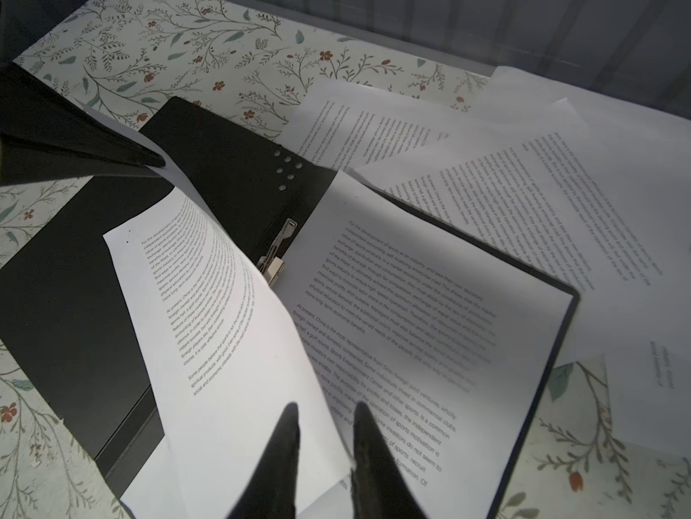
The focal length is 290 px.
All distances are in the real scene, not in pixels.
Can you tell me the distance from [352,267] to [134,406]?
21.1 centimetres

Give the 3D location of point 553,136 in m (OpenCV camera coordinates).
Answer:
(0.200, -0.112, 0.292)

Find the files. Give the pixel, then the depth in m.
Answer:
[223,342], 0.241 m

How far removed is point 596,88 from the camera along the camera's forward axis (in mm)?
331

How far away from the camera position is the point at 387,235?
0.269 meters

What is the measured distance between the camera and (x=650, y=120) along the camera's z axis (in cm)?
29.1

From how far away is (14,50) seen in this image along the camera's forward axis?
0.467m

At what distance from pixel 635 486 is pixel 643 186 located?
0.217m

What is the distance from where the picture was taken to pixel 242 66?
0.381 m

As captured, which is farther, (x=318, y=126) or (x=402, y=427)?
(x=318, y=126)

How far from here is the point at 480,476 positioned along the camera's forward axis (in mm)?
200

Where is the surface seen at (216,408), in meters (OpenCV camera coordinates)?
(-0.102, 0.109, 0.224)

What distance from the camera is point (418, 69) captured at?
0.346 metres

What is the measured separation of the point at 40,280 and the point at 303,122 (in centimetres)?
32.3

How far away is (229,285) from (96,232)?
0.587 ft

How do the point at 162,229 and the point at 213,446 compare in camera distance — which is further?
the point at 162,229

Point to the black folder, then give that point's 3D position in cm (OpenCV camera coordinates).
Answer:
(61, 292), at (-28.7, 3.1, 27.6)

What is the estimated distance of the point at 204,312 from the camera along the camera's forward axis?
0.831ft

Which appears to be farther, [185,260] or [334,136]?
[334,136]
